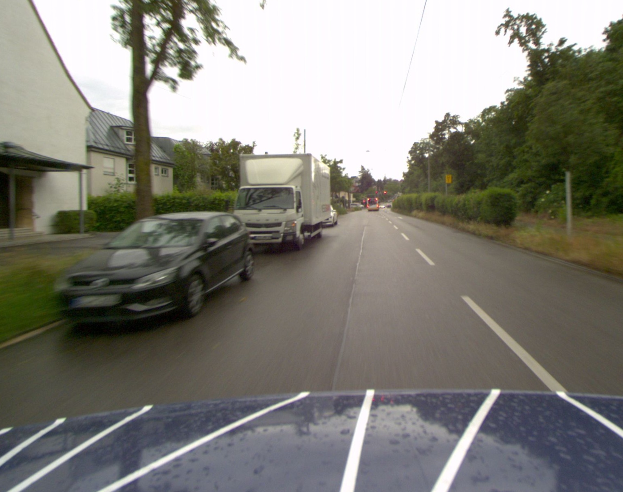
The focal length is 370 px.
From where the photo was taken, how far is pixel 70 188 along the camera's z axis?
65.8ft

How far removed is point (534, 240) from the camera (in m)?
10.8

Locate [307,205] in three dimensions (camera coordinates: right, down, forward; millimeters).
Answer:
(-39, -1425, 13178)

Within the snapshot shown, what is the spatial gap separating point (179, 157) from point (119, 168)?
5.77m

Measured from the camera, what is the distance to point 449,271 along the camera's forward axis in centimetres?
827

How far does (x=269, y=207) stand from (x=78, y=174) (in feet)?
41.7

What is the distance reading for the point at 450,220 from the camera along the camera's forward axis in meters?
22.6

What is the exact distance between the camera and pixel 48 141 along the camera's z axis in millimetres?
18650

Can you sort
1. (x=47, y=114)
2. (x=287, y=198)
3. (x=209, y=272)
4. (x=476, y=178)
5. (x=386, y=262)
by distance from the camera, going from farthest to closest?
(x=476, y=178)
(x=47, y=114)
(x=287, y=198)
(x=386, y=262)
(x=209, y=272)

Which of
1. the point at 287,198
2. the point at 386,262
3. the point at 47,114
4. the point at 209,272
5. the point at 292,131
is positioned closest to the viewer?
the point at 209,272

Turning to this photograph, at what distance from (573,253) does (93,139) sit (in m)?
30.5

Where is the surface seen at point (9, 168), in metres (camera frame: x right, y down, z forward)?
(-12.00, -3.30, 17.10)

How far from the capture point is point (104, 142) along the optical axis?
2944 cm

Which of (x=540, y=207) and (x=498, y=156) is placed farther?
(x=498, y=156)

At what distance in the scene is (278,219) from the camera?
11.7 m

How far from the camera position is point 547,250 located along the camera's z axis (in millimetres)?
9569

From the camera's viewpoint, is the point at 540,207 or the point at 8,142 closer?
the point at 8,142

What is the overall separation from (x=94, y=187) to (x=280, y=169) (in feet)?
69.9

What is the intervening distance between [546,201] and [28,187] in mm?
26042

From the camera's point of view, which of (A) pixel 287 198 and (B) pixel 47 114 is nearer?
(A) pixel 287 198

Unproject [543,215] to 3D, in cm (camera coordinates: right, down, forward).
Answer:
(1397, -176, 2017)

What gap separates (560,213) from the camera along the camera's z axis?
53.4 ft

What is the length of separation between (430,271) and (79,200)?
53.4 ft
